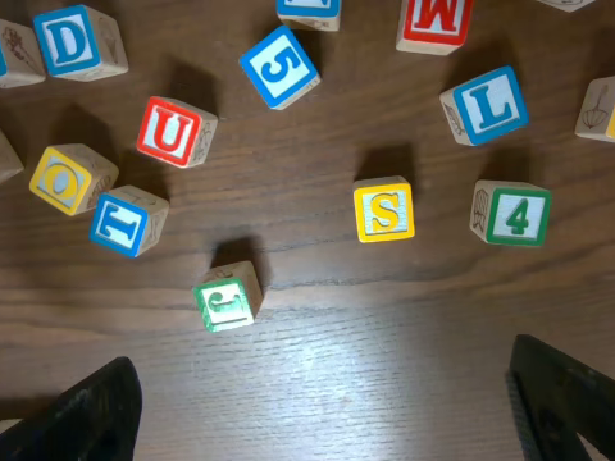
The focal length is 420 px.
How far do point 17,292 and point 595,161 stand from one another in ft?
1.244

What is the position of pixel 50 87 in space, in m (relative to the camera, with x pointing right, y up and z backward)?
(-0.156, 0.087, -0.251)

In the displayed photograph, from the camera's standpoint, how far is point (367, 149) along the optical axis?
24.3 cm

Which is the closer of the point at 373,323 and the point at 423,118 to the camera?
the point at 423,118

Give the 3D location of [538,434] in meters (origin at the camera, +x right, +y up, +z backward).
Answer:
(0.047, -0.041, -0.083)

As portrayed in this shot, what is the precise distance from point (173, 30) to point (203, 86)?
35 mm

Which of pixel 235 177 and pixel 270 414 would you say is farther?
pixel 270 414

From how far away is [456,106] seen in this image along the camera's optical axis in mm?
205

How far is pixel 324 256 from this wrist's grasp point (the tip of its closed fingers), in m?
0.168

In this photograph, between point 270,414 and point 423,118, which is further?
point 270,414

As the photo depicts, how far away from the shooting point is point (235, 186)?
0.256 metres

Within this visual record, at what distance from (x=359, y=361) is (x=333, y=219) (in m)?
0.099

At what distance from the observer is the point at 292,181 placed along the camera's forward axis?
0.827 ft

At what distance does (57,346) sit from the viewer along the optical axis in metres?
0.296

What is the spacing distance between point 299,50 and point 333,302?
0.152m

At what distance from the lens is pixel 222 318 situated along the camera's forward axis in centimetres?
24.5

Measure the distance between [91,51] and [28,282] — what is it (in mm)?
168

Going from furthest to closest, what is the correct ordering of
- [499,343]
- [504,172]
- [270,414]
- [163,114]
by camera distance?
[270,414], [499,343], [504,172], [163,114]

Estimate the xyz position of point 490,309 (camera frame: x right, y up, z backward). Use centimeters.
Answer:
(11.5, -5.0, -26.1)

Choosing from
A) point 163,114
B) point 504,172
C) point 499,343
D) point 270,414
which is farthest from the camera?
point 270,414

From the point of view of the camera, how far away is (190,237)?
0.267 metres

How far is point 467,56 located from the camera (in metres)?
0.226

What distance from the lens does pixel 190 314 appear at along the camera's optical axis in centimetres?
28.0

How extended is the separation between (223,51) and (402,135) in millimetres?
114

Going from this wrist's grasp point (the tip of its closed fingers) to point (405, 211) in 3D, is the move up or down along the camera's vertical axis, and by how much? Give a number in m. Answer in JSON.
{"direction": "up", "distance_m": 0.044}

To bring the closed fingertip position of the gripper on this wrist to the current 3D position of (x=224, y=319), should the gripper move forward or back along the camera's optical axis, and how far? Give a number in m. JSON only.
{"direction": "forward", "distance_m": 0.150}

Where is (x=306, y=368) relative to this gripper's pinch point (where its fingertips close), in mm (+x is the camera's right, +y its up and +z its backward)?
(-1, -59, -188)
